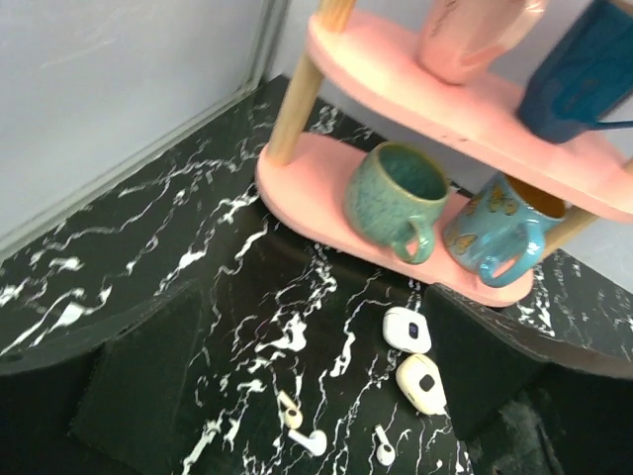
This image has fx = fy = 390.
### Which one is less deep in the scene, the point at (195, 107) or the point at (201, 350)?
The point at (201, 350).

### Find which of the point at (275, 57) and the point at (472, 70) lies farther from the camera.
The point at (275, 57).

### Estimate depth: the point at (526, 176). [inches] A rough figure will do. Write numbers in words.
Thirteen inches.

